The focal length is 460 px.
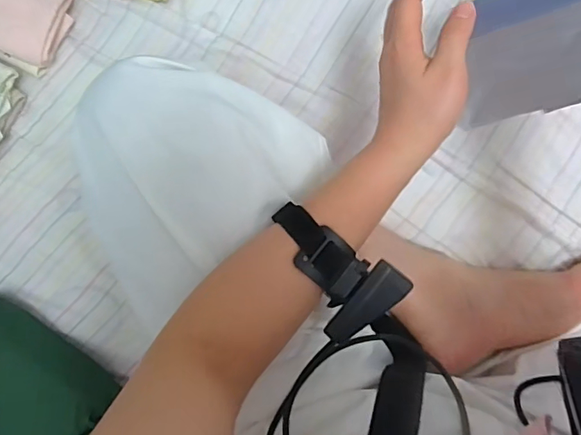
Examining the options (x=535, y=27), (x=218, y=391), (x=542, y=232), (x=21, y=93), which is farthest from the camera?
(x=542, y=232)

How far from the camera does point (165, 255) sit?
0.367 m

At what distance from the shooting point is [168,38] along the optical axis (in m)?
0.467

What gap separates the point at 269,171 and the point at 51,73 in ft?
0.939

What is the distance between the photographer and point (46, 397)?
1.653 feet

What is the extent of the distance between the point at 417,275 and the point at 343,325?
6.51 inches

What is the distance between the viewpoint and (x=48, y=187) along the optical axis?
1.586 feet

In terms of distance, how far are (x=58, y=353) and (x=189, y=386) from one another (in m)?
0.293

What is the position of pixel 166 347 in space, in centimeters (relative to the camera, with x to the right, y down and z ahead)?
(-8.3, 8.4, 30.5)

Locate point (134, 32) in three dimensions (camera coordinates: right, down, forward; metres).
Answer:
(-0.170, -0.202, 0.463)

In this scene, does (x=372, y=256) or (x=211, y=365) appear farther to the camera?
(x=372, y=256)

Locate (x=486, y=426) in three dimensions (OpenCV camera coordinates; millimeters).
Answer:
(135, 146, 369)

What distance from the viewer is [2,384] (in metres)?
0.490

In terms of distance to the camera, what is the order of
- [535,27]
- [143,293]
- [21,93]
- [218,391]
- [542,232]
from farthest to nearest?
1. [542,232]
2. [21,93]
3. [143,293]
4. [535,27]
5. [218,391]

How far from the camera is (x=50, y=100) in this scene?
1.542 feet

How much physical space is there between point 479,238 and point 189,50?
36.5cm

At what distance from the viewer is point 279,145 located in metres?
0.382

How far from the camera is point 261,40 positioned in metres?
0.471

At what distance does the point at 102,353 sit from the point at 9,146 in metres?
0.254

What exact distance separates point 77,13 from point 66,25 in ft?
0.075

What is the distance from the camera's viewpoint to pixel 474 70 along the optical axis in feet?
1.332

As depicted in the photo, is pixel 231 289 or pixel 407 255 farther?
pixel 407 255

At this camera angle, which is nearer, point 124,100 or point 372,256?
point 124,100
